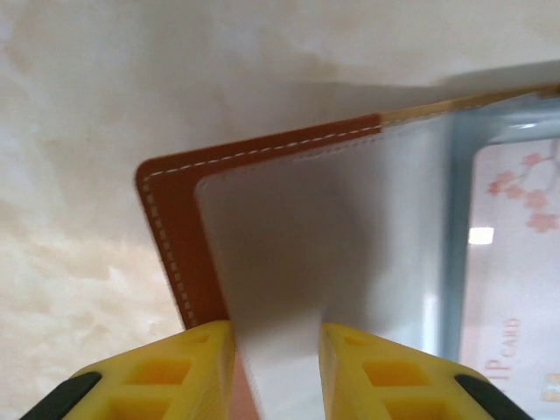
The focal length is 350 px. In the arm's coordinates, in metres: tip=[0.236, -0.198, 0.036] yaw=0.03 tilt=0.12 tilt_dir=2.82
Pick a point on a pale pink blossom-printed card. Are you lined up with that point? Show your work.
Pale pink blossom-printed card: at (510, 341)
Where the gripper would land: (281, 310)
Gap right in the image ≈ 0.066 m
Gap up in the image ≈ -0.003 m
Image right, in the arm's axes = (cos(yaw), sin(yaw)) = (cos(0.03), sin(0.03)) = (1.000, 0.030)
Image up, in the arm's axes = (-sin(yaw), cos(yaw)) = (-0.030, 1.000)
Move = gap right · image right + gap up · image up = 0.066 · (1.000, 0.030) + (-0.003) · (-0.030, 1.000) = (0.066, -0.001) m
Target = tip + move = (0.236, -0.198) + (0.066, -0.001) = (0.302, -0.199) m
Distance to move = √(0.066² + (-0.001)²) = 0.066 m
Lined up (within 0.02 m)? 0.066 ≥ 0.02, so no
